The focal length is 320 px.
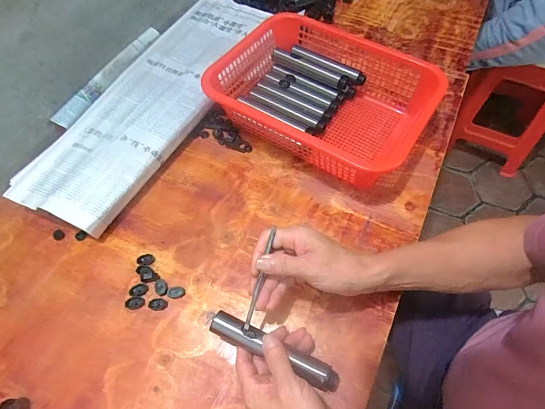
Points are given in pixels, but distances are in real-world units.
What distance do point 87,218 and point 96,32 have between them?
0.35 metres

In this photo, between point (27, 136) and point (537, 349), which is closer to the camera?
point (537, 349)

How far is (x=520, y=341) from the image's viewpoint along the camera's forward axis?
0.909ft

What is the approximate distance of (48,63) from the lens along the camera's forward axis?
21.57 inches

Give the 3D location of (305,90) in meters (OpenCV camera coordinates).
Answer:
(0.064, -0.205, 0.590)

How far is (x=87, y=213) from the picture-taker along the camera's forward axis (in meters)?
0.46

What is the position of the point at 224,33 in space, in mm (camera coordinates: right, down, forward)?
(-88, -330, 654)

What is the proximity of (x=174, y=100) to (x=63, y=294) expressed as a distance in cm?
33.3

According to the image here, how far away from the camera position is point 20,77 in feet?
1.68

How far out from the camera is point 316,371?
0.35 meters

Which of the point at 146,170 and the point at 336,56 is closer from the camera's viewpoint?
the point at 146,170

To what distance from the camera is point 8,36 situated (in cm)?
49.3

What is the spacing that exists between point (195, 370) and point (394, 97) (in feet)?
1.75

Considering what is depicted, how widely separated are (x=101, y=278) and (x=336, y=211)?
34.1 centimetres

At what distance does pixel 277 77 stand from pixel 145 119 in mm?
242

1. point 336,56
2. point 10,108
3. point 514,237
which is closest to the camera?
point 514,237

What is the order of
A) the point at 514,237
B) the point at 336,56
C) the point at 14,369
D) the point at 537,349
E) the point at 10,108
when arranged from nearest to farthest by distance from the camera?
the point at 537,349 < the point at 514,237 < the point at 14,369 < the point at 10,108 < the point at 336,56

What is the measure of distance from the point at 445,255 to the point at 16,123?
627 mm

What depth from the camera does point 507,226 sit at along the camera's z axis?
0.36m

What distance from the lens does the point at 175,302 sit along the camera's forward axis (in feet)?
1.42

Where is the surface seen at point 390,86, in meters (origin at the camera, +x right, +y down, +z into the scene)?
(0.213, -0.211, 0.567)

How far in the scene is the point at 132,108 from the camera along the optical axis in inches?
21.96

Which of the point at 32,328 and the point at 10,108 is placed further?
the point at 10,108
